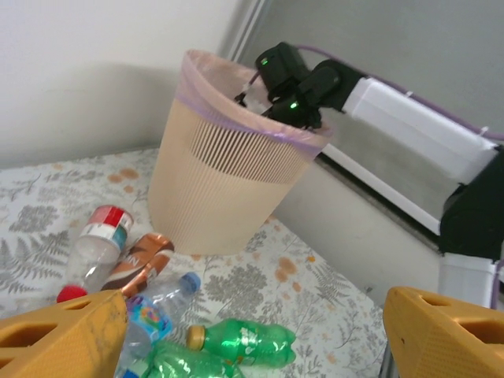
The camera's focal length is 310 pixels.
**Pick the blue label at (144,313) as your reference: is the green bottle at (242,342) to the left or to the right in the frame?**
right

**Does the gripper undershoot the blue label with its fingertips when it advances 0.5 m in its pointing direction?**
no

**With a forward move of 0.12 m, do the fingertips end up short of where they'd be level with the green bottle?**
yes

